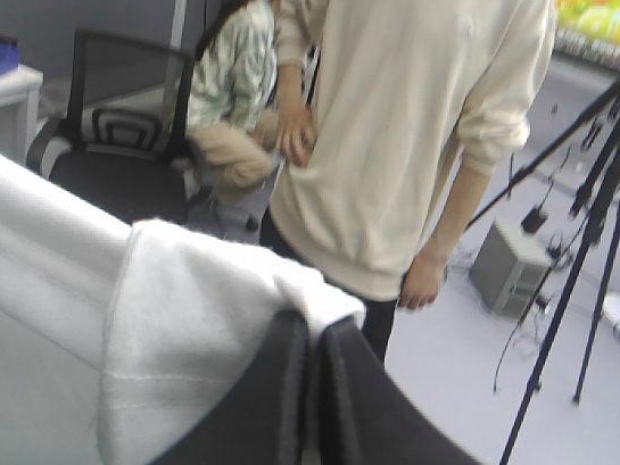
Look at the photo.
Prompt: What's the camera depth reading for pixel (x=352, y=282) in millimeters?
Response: Maybe 1149 mm.

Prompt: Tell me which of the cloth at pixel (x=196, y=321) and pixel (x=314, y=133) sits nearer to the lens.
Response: It looks like the cloth at pixel (x=196, y=321) is nearer.

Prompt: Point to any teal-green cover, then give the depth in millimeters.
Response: I can't spot any teal-green cover.

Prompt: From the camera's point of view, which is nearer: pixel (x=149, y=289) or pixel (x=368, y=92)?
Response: Pixel (x=149, y=289) is closer.

